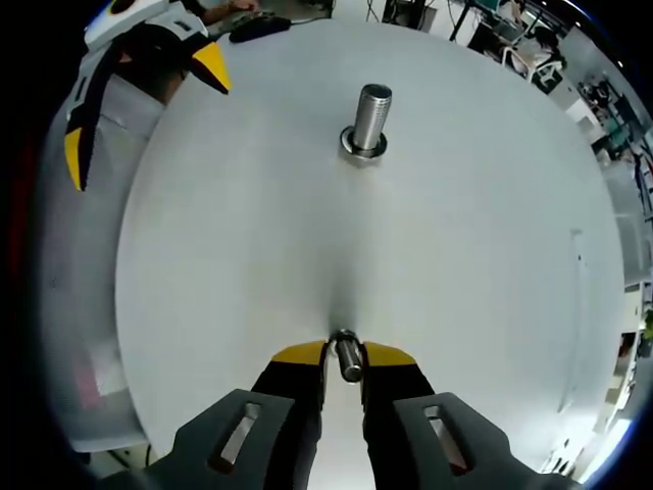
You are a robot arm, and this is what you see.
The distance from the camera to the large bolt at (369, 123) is 11.9 cm.
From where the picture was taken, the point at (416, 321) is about 13.7 cm away.
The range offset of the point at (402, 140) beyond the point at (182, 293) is 3.4 cm.
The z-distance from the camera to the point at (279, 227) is 14.7 cm.
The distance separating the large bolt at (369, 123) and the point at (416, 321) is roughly 13.6 cm.
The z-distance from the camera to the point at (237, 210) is 14.9 cm.
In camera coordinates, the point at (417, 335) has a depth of 13.5 cm.
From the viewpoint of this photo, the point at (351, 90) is 18.1 cm away.
